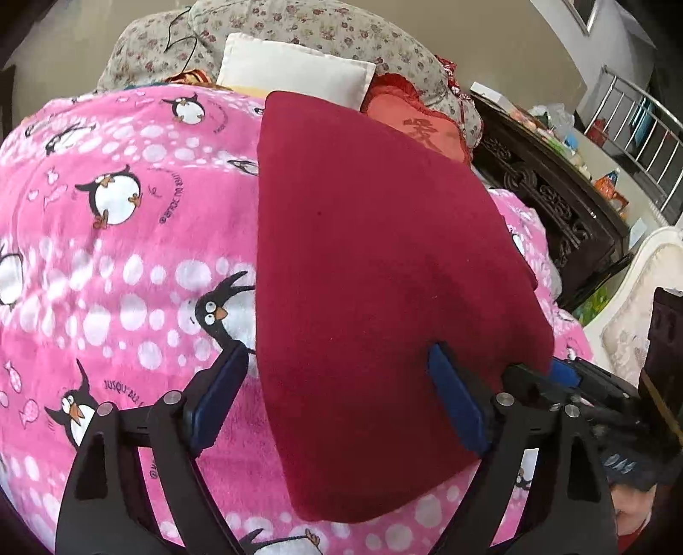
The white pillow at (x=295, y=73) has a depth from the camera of 46.6 cm.
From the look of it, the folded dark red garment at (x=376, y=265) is 12.3 cm from the camera.
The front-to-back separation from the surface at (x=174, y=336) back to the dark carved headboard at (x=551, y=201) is 60.7 cm.
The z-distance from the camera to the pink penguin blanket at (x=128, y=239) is 10.4 cm.
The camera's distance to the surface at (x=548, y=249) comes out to 74.8 cm.
